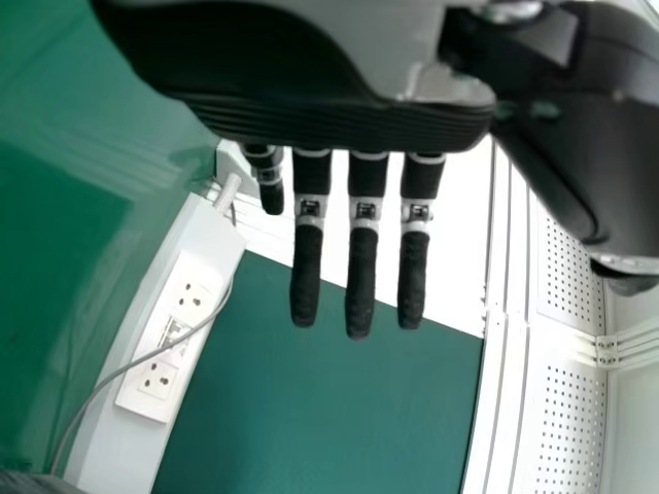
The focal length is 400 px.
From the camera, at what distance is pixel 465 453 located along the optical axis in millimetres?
495

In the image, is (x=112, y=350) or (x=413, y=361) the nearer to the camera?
(x=112, y=350)

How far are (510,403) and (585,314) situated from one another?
26.8cm

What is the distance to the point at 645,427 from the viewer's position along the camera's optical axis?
0.506 metres

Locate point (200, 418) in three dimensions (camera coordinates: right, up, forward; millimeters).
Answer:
(-159, -211, 416)

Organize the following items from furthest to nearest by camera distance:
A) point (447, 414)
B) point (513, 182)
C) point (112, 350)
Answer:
point (513, 182), point (447, 414), point (112, 350)

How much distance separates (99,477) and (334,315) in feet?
1.151

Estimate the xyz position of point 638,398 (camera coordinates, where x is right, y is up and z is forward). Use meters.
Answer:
(0.528, -0.286, 0.543)

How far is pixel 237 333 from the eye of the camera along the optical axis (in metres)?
0.474

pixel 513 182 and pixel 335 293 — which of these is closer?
pixel 335 293

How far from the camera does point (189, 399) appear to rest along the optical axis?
41.9 cm

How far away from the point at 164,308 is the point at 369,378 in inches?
10.74

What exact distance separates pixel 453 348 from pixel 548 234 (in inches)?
13.68

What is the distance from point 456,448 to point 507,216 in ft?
1.414

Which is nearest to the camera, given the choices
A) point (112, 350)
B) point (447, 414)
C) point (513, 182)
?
point (112, 350)

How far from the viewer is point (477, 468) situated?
0.482 meters

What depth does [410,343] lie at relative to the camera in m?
0.546

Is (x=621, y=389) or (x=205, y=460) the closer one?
(x=205, y=460)

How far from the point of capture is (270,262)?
53.1cm

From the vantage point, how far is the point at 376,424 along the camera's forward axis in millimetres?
480

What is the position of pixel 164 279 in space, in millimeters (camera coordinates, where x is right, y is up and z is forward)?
(-195, -49, 423)

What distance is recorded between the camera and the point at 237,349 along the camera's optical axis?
0.466m

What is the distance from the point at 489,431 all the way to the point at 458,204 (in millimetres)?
391
